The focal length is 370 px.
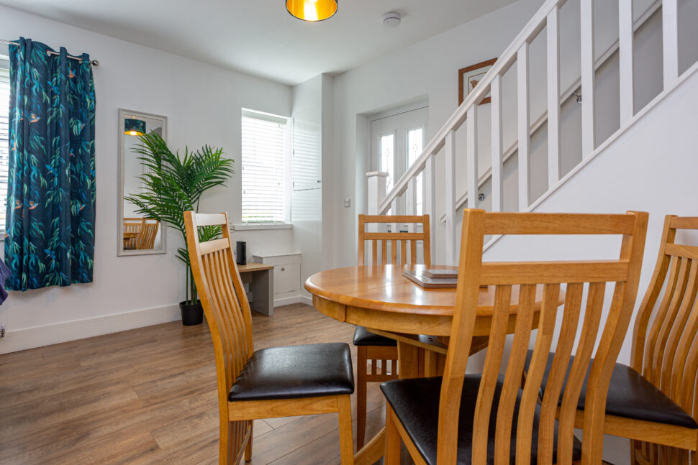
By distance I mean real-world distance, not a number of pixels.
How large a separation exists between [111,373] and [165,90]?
2.68 metres

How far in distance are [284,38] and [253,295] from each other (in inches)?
106

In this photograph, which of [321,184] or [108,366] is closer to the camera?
[108,366]

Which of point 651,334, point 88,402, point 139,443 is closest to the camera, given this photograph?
point 651,334

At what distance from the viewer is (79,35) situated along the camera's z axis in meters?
3.21

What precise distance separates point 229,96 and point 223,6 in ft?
4.30

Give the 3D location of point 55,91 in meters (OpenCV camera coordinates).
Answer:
(-2.38, -1.14, 2.97)

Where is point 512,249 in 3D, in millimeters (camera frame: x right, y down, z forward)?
(808, 85, 1816)

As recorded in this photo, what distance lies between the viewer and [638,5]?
2201 mm

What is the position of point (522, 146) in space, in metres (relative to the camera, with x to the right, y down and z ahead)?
(0.85, -0.42, 1.80)

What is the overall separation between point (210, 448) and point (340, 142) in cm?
343

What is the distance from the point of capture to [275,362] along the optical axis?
1.33 m

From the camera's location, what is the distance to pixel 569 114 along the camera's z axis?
8.25 ft

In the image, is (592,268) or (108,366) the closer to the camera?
(592,268)

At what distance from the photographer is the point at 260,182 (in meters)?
4.51

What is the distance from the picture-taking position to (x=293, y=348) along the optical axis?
1479 mm

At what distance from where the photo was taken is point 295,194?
4.66m

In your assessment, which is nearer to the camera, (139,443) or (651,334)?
(651,334)

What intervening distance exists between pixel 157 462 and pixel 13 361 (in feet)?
6.53

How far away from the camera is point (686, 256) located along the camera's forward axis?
1.16 m

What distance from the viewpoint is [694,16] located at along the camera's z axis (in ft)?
6.88

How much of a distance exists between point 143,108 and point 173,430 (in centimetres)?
300

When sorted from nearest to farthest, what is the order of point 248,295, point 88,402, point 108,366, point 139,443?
point 139,443
point 88,402
point 108,366
point 248,295
